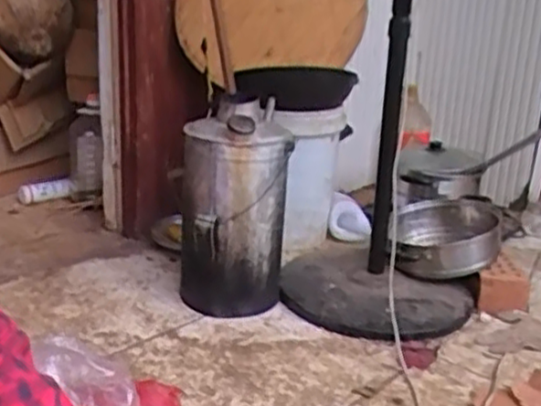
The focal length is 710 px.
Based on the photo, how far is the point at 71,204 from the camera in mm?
1856

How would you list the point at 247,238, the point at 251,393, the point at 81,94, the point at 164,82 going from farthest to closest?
1. the point at 81,94
2. the point at 164,82
3. the point at 247,238
4. the point at 251,393

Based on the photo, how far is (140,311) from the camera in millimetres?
1384

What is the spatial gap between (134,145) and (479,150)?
92.1 centimetres

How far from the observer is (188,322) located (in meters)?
1.37

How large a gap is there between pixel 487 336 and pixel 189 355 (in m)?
0.57

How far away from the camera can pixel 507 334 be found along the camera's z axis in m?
1.38

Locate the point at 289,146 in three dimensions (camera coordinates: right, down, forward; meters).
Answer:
(0.034, -0.101, 1.279)

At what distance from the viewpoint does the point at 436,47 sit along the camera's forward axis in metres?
1.72

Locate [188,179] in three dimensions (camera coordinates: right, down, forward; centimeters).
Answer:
(-15.0, -4.3, 130.2)

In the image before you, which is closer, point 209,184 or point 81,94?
point 209,184

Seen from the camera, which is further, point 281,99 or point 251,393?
point 281,99

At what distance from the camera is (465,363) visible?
1305 millimetres

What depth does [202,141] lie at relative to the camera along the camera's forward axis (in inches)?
49.61

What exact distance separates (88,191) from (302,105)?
697 millimetres

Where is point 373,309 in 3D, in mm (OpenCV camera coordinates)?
(199, 206, 1386)

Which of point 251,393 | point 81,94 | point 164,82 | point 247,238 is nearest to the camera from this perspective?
point 251,393

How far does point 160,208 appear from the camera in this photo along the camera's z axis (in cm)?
163.2

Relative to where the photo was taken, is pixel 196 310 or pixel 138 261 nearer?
pixel 196 310

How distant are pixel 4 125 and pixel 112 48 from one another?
1.520 ft

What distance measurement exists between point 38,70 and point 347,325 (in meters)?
0.98

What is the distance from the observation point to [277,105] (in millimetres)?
1455

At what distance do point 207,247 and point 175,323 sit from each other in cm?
16.0
